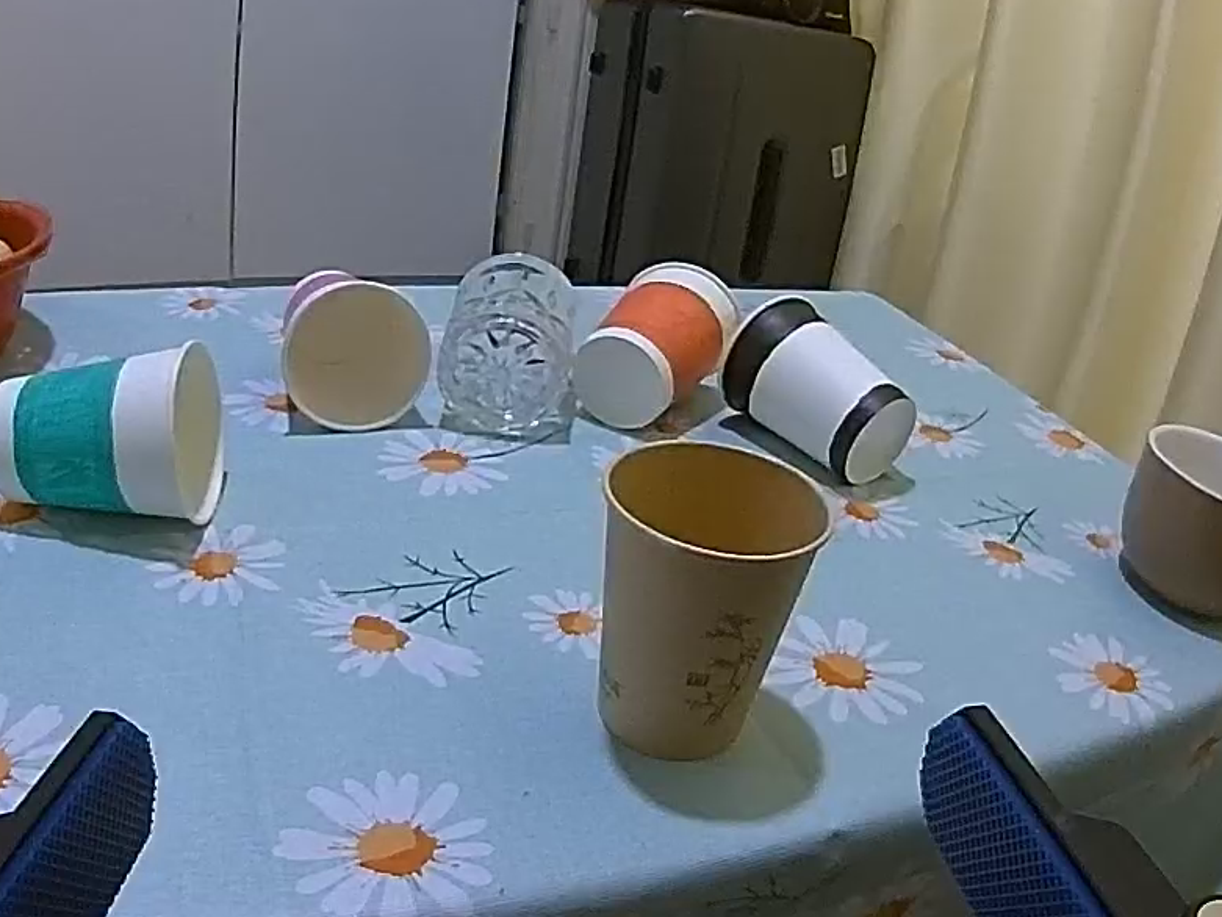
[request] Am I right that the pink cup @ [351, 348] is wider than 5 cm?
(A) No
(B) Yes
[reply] (B) Yes
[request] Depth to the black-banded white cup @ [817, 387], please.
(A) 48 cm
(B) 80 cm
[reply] (A) 48 cm
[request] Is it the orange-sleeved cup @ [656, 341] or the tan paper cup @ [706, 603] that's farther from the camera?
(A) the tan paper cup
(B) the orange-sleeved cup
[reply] (B) the orange-sleeved cup
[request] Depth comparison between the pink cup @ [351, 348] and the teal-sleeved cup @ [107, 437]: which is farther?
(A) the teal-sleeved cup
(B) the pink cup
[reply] (B) the pink cup
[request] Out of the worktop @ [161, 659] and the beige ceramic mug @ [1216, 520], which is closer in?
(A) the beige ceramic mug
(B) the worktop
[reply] (B) the worktop
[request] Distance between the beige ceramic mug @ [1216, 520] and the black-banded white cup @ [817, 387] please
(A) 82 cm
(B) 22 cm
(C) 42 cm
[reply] (B) 22 cm
